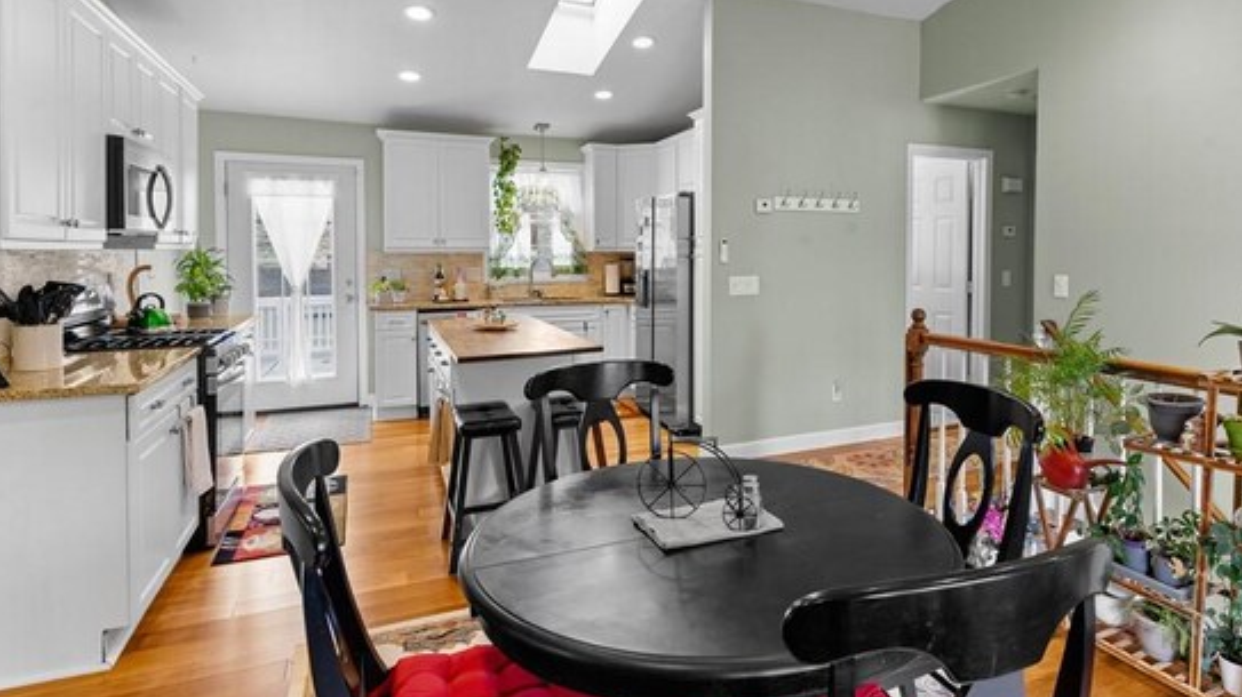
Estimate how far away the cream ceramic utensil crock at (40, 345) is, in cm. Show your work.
Opposite edges: (10, 351), (64, 351)
Physical size ≈ 20.0 cm
Size in the image = 64 − 10 = 54 px
Focal length ≈ 710 px
Depth = focal length × physical size ÷ size in the image = 710 × 20.0 ÷ 54 = 263.0 cm
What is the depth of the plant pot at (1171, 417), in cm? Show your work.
Opposite edges: (1144, 404), (1204, 404)
Physical size ≈ 20.7 cm
Size in the image = 1204 − 1144 = 60 px
Depth = focal length × physical size ÷ size in the image = 710 × 20.7 ÷ 60 = 244.9 cm
